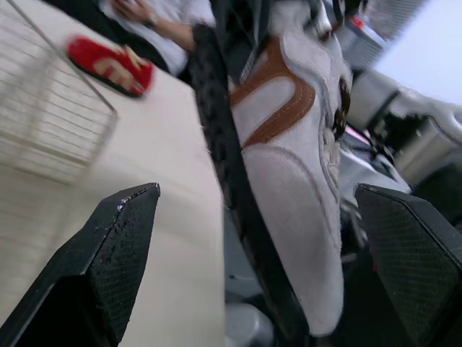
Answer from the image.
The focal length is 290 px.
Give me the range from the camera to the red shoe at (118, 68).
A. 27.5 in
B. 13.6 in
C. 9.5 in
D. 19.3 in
D.
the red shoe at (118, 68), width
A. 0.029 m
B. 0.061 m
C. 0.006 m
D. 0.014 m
B.
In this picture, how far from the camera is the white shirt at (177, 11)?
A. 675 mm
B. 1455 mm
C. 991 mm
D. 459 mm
C.
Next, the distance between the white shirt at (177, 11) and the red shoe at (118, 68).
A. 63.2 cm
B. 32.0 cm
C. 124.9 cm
A.
